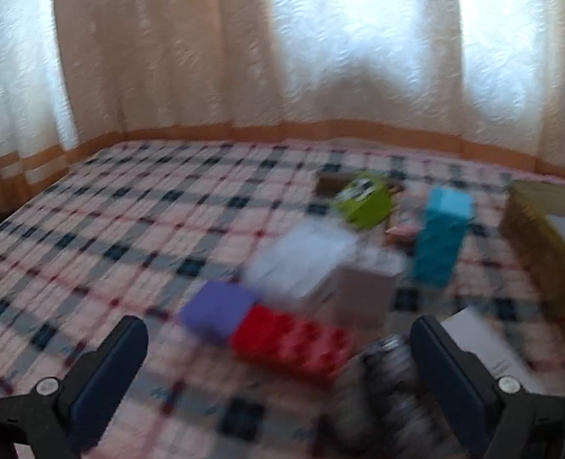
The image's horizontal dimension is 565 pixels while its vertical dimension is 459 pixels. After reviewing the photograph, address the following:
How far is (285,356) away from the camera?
158 millimetres

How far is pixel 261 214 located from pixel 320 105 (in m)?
0.233

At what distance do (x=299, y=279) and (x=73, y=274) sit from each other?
203mm

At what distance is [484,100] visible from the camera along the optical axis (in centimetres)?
35.8

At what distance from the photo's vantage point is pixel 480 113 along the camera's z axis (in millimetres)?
374

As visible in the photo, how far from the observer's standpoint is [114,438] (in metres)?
0.125

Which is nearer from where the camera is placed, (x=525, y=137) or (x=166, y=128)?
(x=525, y=137)

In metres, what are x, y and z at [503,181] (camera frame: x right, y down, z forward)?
(0.308, -0.067, 0.360)

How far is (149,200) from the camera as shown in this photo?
1.141ft

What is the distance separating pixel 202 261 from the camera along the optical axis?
253 millimetres

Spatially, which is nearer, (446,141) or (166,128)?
(446,141)

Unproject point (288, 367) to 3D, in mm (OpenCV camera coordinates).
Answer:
(3, 74, 158)

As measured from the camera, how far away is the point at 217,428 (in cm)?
13.8

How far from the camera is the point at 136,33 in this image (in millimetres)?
414

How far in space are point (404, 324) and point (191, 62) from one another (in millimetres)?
465

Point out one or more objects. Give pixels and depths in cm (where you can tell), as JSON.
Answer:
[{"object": "dark beaded ring", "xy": [390, 397]}, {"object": "green cube", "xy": [365, 201], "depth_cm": 26.0}, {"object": "red brick", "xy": [293, 343], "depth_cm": 16.4}, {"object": "purple block", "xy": [220, 309], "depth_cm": 18.4}, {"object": "white box", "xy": [489, 348], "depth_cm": 13.6}, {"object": "white charger", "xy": [367, 294], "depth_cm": 17.8}]

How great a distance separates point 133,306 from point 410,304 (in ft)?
0.652

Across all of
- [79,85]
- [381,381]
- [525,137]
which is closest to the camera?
[381,381]
